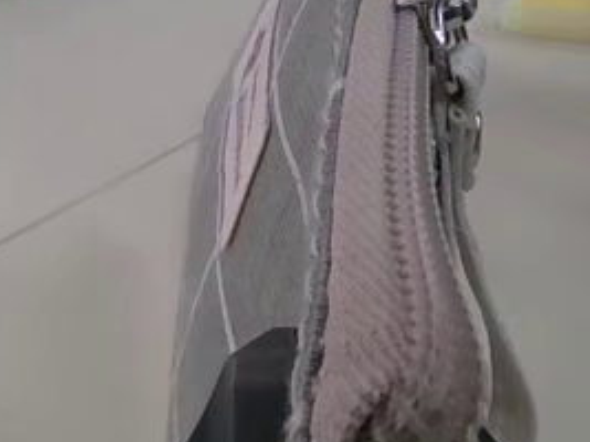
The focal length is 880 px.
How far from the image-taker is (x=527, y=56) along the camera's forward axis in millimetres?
371

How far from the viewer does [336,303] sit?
0.218 ft

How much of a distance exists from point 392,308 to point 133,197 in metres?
0.259

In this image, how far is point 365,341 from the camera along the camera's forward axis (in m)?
0.062

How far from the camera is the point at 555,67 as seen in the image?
0.361m

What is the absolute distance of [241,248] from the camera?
133 millimetres

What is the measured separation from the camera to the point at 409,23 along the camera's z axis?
0.098m

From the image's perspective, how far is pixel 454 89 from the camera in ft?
0.299

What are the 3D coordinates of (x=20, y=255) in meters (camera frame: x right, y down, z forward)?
(-0.093, 0.012, 0.289)

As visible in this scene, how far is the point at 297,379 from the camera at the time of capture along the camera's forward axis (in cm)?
6.5

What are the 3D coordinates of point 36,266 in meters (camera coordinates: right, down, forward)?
(-0.086, 0.015, 0.284)

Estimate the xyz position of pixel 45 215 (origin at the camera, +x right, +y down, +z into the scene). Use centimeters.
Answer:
(-8.9, -0.2, 30.9)

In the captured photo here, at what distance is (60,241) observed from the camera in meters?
0.294
